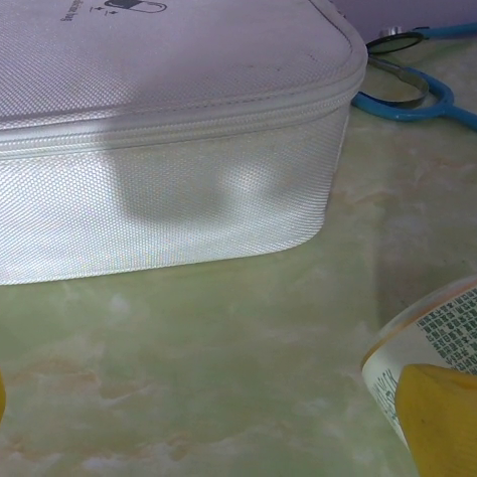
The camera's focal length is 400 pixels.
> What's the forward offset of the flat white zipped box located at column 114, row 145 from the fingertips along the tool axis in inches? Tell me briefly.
About 3.1 inches, forward only.
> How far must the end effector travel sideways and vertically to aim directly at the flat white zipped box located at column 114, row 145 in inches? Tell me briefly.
1.3 inches to the left and 1.1 inches up, roughly.
